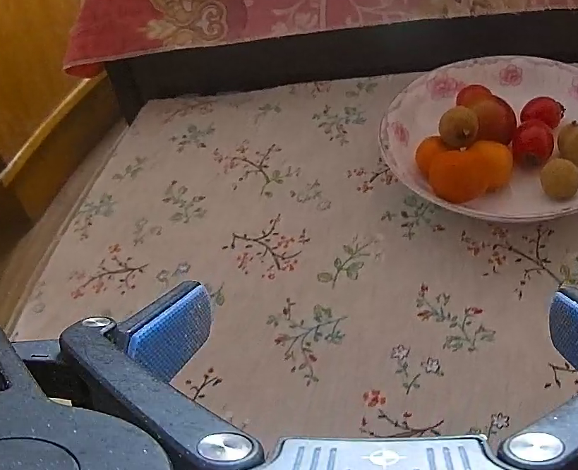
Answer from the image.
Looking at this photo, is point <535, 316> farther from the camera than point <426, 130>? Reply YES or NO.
NO

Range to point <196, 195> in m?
I'd estimate 0.403 metres.

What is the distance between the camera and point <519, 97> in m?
Roughly 0.376 metres.

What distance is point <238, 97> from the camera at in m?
Maybe 0.488 metres.

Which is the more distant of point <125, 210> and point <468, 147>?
Point <125, 210> lies farther out.

